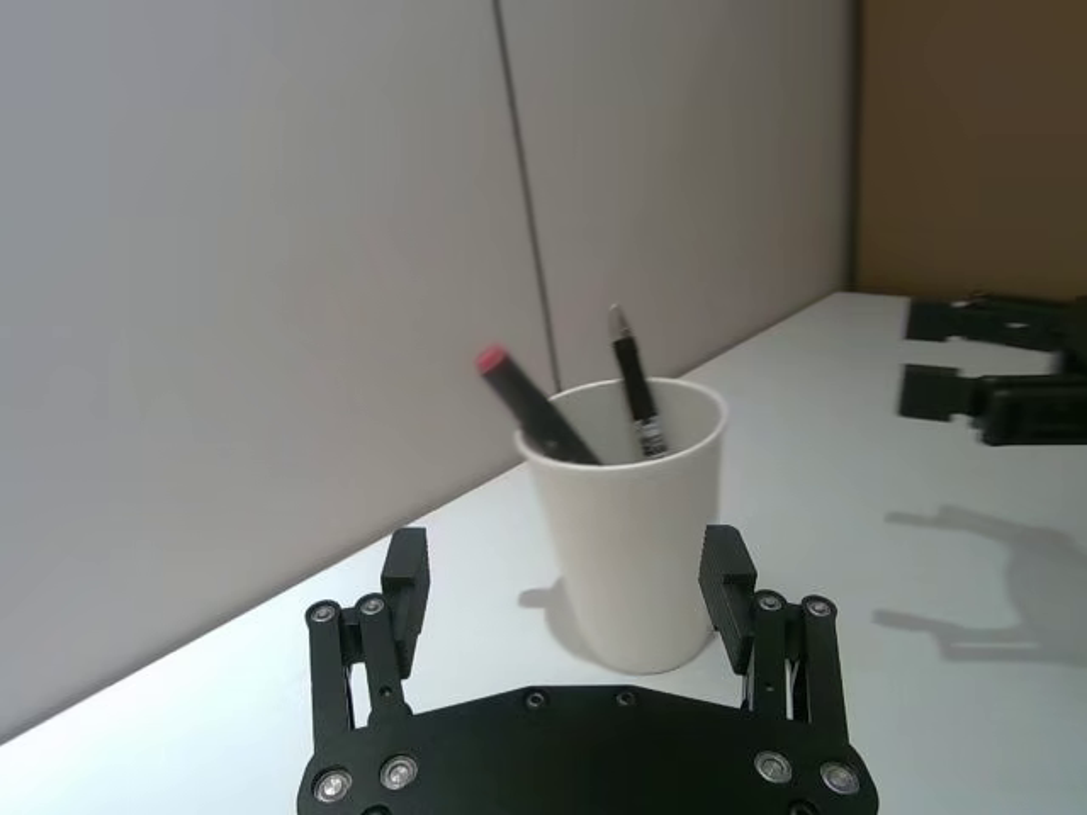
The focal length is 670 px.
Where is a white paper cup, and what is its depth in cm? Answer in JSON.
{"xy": [629, 518], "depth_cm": 25.1}
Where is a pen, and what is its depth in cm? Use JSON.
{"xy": [639, 399], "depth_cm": 30.5}
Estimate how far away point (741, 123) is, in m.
0.607
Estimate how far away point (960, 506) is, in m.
0.376
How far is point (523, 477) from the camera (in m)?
0.483
